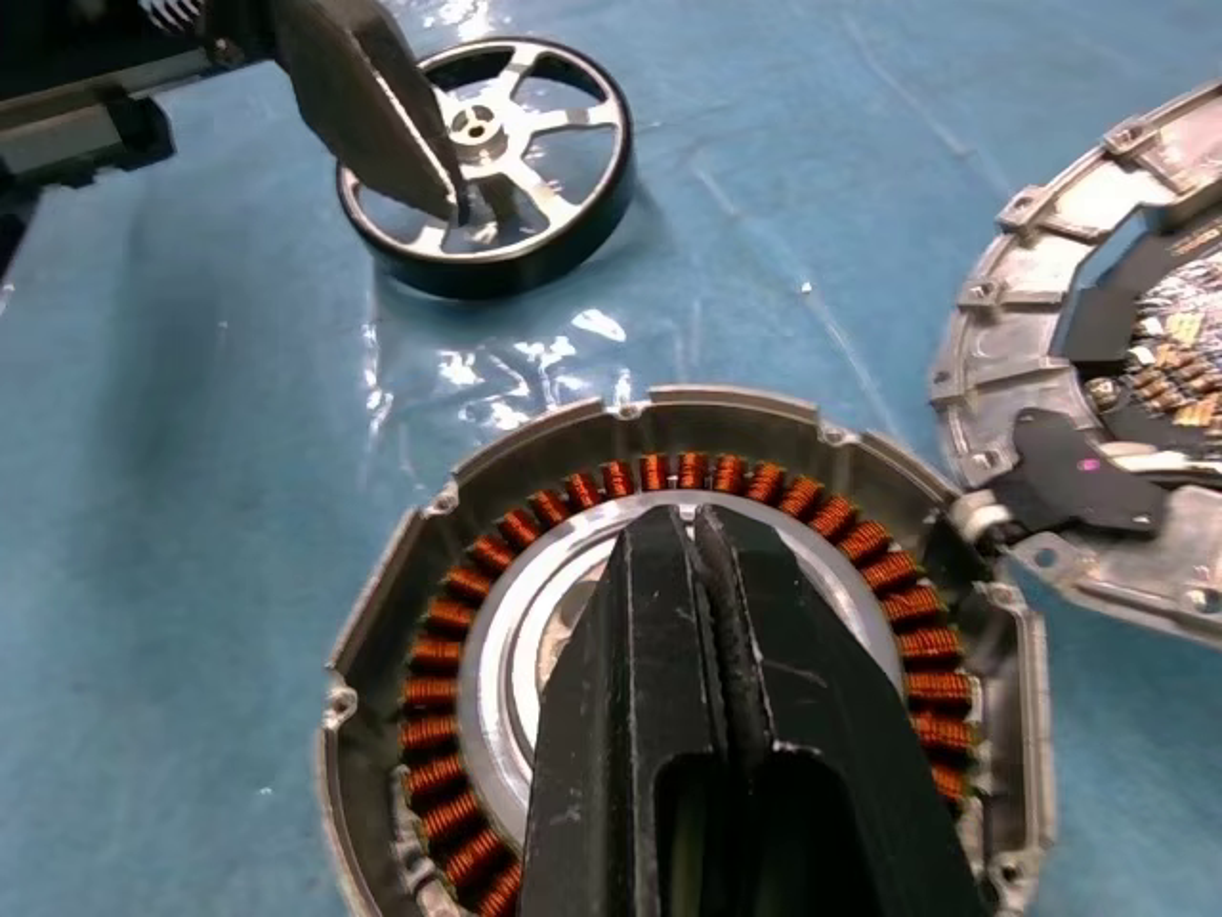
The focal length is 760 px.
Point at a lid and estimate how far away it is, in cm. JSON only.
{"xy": [1075, 390], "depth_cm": 10.4}
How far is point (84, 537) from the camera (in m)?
0.17
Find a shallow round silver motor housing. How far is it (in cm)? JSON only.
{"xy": [531, 606], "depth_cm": 11.1}
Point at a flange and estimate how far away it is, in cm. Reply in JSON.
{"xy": [493, 132], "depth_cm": 19.7}
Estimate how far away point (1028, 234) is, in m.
0.12
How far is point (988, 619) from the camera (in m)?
0.10
